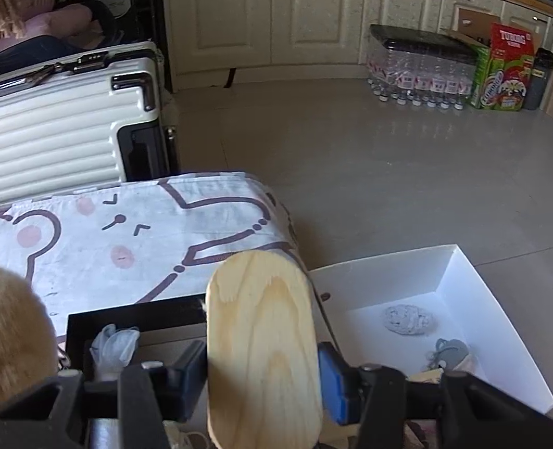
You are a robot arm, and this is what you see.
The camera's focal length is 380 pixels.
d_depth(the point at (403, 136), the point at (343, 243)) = 35 cm
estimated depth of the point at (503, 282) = 69 cm
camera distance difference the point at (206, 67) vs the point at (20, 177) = 77 cm
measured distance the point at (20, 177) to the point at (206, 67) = 92 cm
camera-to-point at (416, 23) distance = 131 cm
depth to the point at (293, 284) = 13 cm
